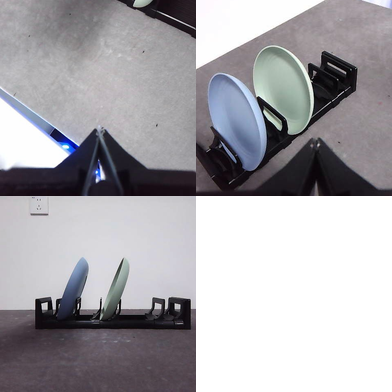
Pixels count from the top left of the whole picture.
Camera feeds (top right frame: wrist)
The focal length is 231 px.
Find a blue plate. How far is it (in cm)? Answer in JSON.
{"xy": [236, 120], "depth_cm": 50.8}
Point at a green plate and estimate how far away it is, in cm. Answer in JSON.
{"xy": [283, 89], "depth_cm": 53.0}
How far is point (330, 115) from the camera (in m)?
0.57
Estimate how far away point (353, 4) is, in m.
0.97
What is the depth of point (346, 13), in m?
0.92
